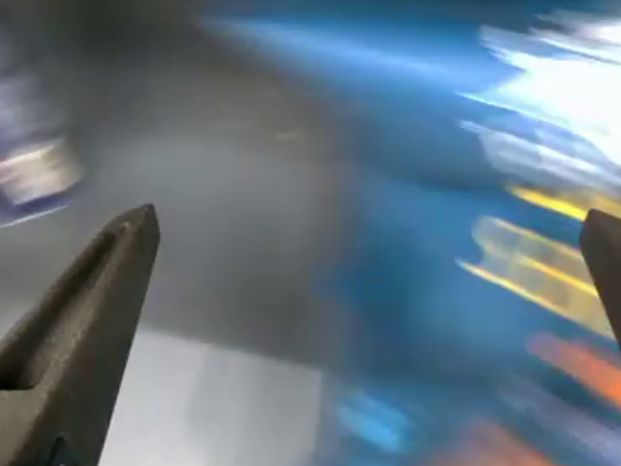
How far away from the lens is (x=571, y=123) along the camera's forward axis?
174 millimetres

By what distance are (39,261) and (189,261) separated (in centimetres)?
10.6

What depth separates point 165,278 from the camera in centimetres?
35.7

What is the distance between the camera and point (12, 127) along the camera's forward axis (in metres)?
0.349

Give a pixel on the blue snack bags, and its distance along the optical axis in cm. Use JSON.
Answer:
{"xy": [606, 158], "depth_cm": 17.3}

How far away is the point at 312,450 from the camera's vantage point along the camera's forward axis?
281mm

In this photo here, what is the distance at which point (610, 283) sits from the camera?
107 millimetres

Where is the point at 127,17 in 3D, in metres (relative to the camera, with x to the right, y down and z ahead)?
(-0.122, -0.144, 0.373)

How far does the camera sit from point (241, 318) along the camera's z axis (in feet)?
1.100

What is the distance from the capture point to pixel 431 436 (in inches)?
8.56

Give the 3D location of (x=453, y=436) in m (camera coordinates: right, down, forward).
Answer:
(0.057, 0.081, 0.215)

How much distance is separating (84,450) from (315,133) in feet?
0.978

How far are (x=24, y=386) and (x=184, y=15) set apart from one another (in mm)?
332

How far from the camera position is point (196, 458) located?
0.936 ft

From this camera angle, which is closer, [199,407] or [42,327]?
[42,327]

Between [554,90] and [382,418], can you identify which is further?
[382,418]

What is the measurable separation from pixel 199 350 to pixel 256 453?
0.072 metres

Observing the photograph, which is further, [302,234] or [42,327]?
[302,234]
